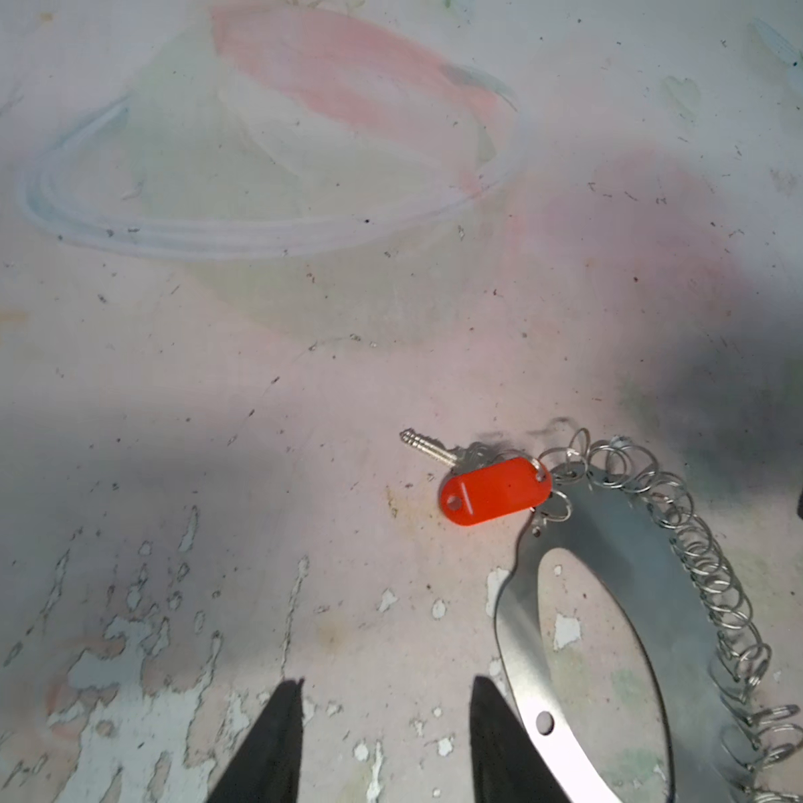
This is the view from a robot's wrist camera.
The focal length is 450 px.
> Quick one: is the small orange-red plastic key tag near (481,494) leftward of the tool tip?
no
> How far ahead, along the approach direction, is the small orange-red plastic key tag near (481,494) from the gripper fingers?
about 99 mm
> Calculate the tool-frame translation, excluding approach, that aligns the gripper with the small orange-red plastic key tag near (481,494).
right by 42 mm / down by 23 mm
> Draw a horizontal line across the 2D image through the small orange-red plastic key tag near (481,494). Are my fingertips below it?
yes
